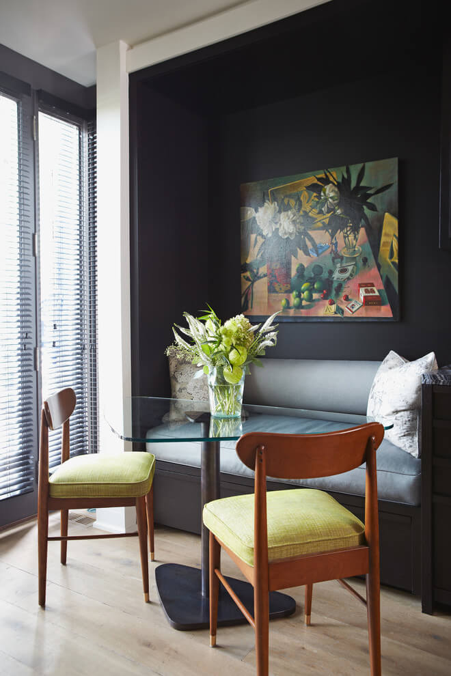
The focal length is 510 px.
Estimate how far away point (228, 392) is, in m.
2.10
